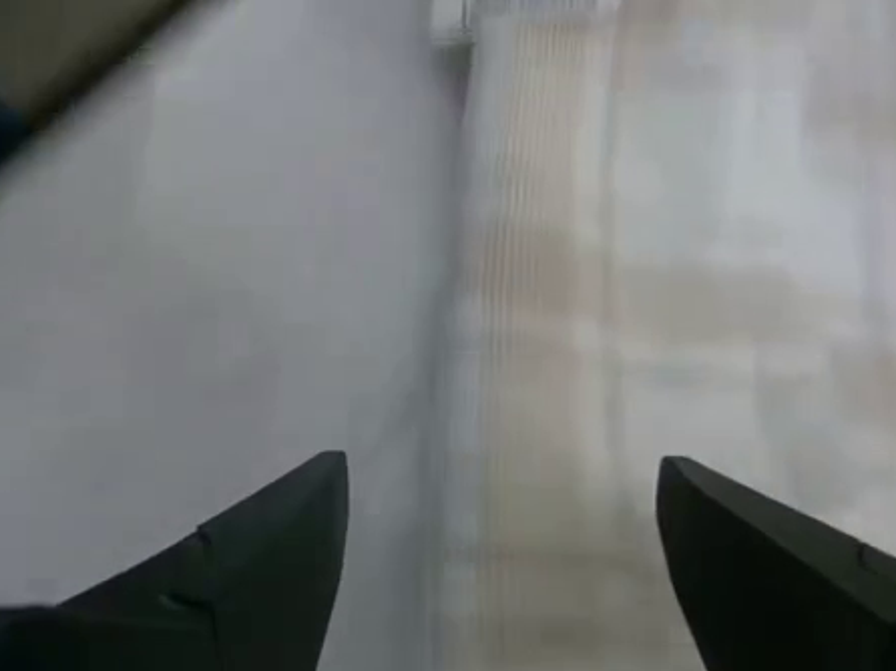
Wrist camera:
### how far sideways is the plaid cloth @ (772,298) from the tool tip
7.1 centimeters to the right, roughly.

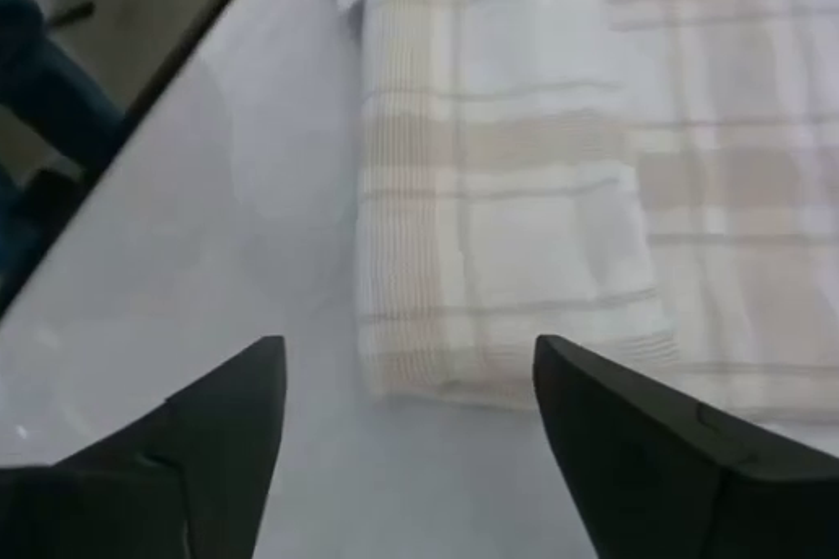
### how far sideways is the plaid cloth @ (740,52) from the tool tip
11.6 centimeters to the right, roughly.

